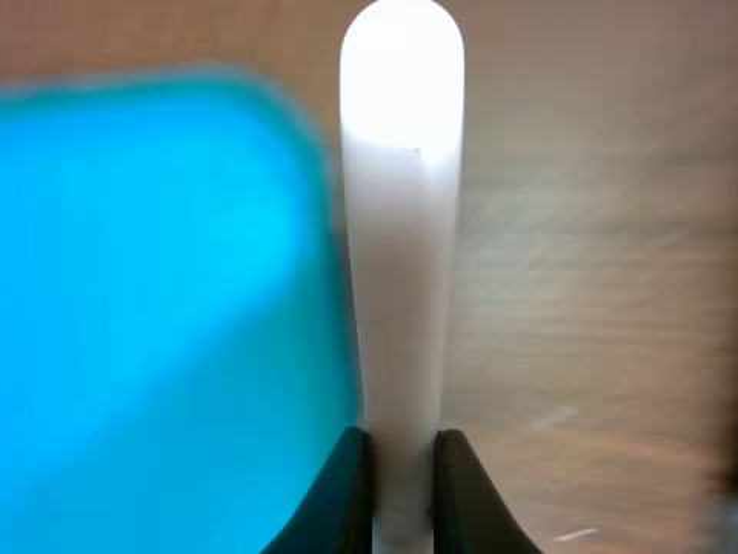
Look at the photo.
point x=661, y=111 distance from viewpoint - 19.8 cm
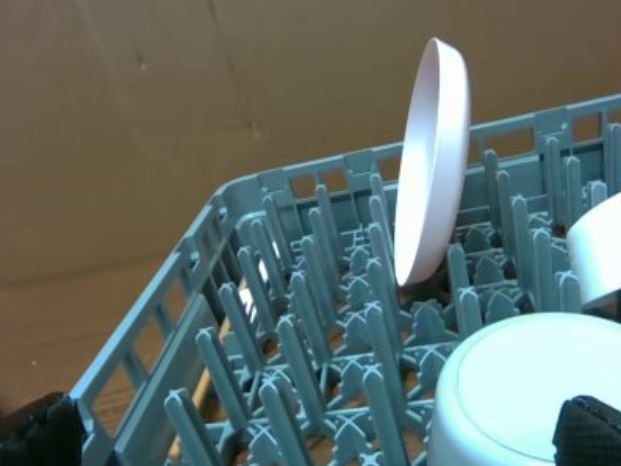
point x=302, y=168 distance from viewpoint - 50.2 cm
